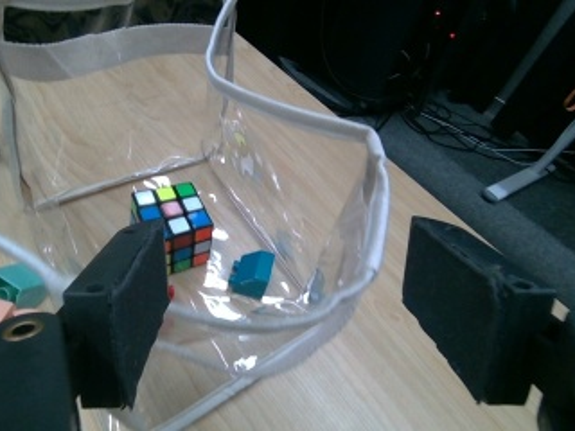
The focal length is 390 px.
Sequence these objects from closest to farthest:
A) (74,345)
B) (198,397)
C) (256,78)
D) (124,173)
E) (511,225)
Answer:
(74,345) → (198,397) → (124,173) → (256,78) → (511,225)

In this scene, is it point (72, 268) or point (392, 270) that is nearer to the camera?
point (72, 268)

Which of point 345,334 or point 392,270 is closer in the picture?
point 345,334

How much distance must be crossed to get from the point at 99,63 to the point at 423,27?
1721 millimetres

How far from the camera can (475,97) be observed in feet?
6.832

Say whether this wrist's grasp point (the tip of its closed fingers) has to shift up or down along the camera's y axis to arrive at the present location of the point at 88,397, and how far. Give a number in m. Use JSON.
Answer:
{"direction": "down", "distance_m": 0.026}

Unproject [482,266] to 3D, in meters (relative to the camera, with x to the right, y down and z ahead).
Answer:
(0.036, 0.010, 0.076)

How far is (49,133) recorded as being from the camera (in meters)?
0.422

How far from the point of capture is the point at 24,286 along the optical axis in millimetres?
274

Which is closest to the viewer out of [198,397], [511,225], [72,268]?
[198,397]

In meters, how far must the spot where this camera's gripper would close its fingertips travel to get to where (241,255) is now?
0.252

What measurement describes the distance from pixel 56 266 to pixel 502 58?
214.2 cm

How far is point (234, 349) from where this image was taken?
0.314 meters

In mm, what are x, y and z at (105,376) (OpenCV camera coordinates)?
(-32, 28, 66)

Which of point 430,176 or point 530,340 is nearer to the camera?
point 530,340

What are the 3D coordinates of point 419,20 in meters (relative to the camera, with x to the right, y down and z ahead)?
(0.522, -0.777, 1.603)

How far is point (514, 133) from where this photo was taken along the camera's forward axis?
6.415 ft

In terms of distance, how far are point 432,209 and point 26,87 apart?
43.8 cm

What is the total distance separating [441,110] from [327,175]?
69.01 inches

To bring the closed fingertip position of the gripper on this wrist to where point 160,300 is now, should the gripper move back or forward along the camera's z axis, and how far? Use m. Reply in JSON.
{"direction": "back", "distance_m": 0.025}

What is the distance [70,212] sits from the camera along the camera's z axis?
36.1 cm

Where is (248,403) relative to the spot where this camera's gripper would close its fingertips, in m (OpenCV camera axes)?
(-0.028, 0.135, 0.179)

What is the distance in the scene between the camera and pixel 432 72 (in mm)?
1543

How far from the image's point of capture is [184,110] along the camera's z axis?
50.5cm

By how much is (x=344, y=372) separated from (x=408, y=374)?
5.8 centimetres

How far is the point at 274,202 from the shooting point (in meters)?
0.437

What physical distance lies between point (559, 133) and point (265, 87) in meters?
1.759
